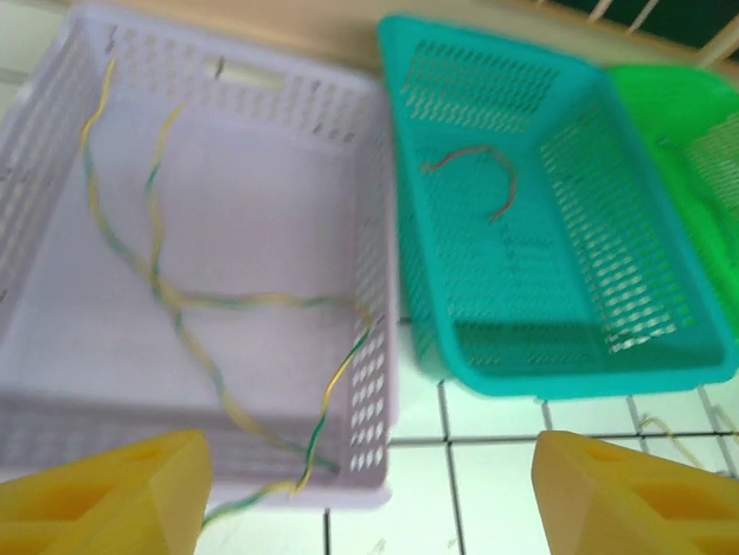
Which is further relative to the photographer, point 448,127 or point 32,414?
point 448,127

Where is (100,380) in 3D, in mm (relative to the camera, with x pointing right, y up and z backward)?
(-179, -68, -306)

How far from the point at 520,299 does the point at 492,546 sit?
0.216m

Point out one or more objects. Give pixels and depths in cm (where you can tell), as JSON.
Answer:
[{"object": "twisted green-yellow cable", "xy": [166, 291]}, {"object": "purple basket", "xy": [59, 350], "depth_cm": 30.6}]

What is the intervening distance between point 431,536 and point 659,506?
29.9cm

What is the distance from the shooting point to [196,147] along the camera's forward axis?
16.28 inches

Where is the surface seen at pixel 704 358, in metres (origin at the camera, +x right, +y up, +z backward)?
(0.265, -0.064, -0.370)

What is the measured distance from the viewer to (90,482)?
71 millimetres

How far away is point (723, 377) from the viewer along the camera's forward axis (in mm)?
349

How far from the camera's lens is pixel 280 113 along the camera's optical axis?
43.5cm

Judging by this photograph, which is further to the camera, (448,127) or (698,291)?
(448,127)

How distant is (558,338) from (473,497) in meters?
0.175

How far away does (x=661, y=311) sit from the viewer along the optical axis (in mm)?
410

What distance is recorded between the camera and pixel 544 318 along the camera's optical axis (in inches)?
17.75

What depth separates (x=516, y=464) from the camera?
0.377 m

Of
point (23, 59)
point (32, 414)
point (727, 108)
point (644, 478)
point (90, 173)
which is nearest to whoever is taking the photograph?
point (644, 478)

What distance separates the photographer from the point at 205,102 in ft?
1.385

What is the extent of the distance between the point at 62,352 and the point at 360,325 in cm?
20.6
